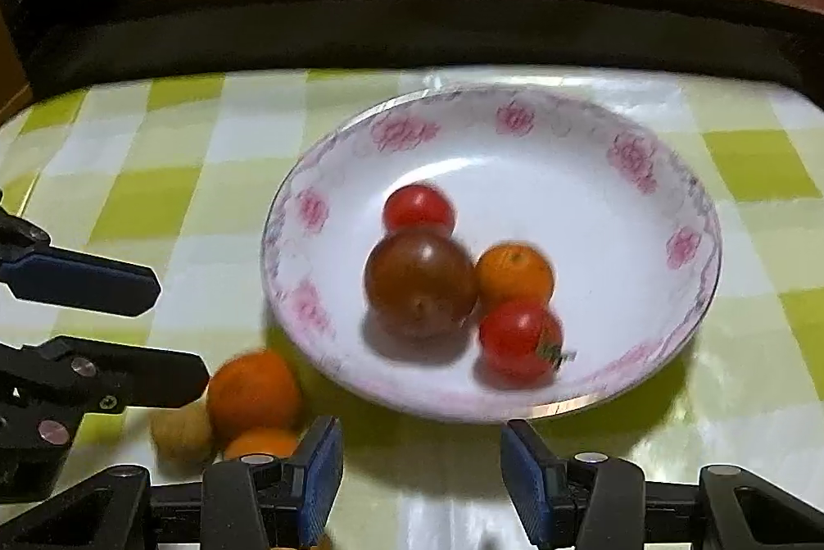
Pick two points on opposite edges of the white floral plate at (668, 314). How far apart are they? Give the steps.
Physical size ≈ 17.4 cm
Edges: (262, 243), (720, 264)
Size in the image = sqrt((720 - 262)^2 + (264 - 243)^2) = 458 px
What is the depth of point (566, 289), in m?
0.238
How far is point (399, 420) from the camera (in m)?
0.215
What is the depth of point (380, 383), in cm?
19.4
